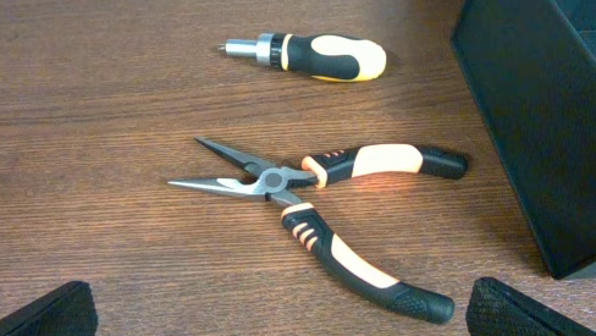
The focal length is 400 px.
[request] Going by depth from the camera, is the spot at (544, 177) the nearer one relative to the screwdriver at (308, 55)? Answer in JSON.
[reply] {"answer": true}
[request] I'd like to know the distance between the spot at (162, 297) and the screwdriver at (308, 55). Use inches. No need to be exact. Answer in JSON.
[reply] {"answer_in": 7}
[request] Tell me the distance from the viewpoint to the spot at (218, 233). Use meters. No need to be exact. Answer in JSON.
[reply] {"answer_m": 0.22}
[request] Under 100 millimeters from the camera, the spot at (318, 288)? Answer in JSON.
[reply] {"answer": false}
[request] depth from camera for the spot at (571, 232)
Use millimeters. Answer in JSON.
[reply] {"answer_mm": 190}
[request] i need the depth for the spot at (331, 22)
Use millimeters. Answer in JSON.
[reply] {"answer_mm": 310}
